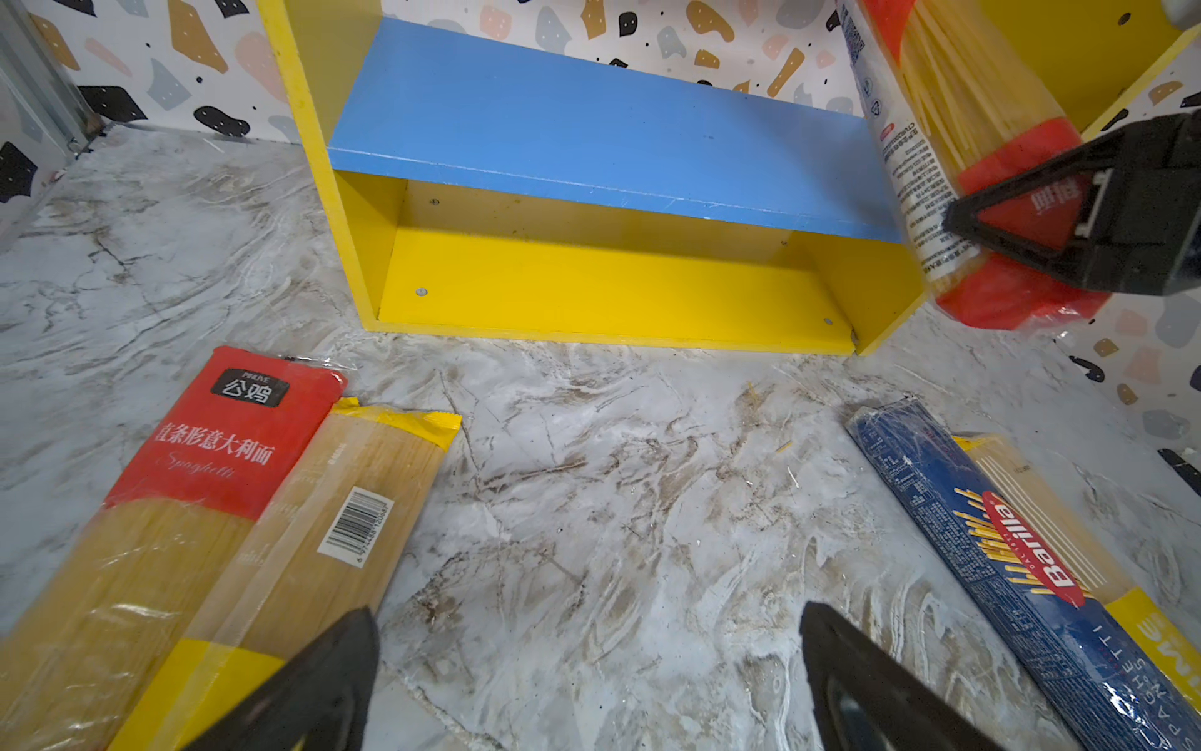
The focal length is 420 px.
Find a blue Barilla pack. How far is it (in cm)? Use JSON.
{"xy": [932, 478], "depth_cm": 34.1}
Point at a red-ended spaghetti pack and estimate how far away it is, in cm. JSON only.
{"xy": [181, 541], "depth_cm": 22.3}
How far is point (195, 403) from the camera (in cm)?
26.1
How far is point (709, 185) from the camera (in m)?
0.308
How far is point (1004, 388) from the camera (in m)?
0.488
